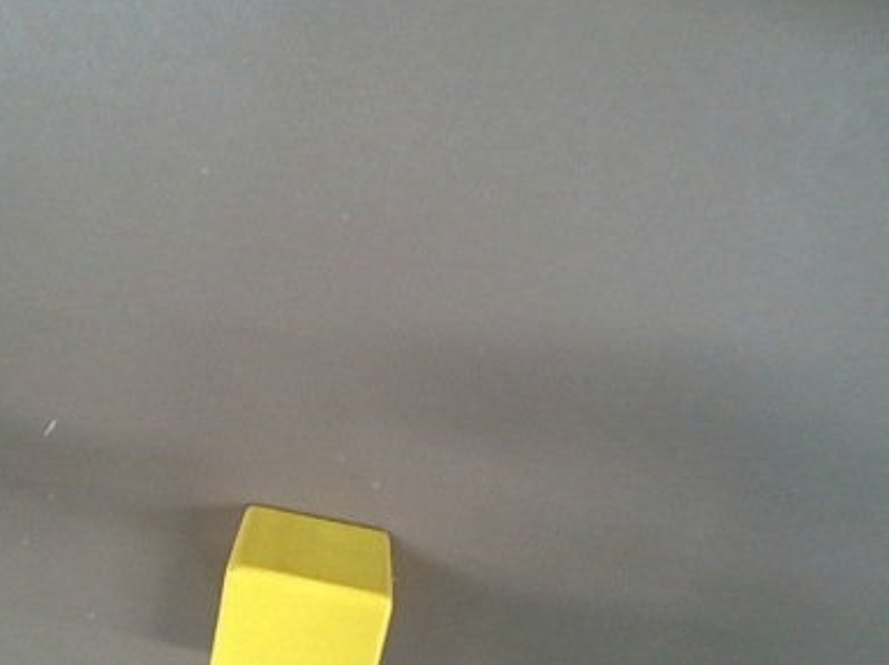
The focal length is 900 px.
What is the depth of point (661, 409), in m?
0.289
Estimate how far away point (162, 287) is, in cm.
28.6
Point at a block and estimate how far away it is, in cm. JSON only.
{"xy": [299, 622], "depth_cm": 26.2}
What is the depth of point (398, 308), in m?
0.284
